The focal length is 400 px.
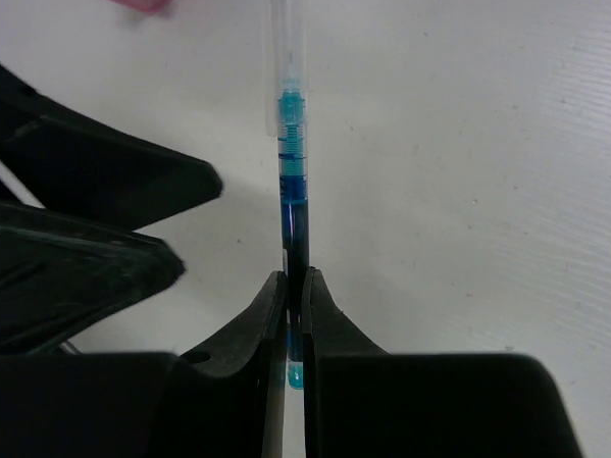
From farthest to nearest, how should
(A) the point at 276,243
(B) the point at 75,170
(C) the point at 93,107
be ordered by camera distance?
(C) the point at 93,107 > (A) the point at 276,243 > (B) the point at 75,170

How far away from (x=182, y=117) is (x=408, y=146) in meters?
0.195

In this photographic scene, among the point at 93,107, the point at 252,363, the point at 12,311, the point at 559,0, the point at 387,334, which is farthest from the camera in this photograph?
the point at 93,107

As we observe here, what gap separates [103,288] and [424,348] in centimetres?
19.0

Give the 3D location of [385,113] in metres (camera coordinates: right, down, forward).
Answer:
(0.048, -0.070, 0.243)

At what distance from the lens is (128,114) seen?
0.373m

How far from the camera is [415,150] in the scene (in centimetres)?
23.5

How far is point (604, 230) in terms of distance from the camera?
190 mm

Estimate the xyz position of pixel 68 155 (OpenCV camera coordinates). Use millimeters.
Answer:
(-91, -28, 156)

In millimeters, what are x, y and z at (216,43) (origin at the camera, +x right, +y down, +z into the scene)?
(-68, -142, 308)

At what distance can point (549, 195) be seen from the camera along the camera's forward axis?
201 millimetres

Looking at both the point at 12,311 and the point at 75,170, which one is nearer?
the point at 12,311

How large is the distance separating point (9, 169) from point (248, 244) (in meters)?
0.168

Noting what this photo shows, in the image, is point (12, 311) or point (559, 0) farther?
point (559, 0)

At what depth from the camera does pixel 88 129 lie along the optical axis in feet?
0.499

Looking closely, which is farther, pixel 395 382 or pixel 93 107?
pixel 93 107

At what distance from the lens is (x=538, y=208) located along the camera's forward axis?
0.668 ft

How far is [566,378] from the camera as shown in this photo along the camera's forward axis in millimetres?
204

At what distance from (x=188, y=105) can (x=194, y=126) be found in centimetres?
1.9

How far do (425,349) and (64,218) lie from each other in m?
0.206

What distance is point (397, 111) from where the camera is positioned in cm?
23.8

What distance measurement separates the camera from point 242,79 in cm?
29.8

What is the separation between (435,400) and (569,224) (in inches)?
8.14
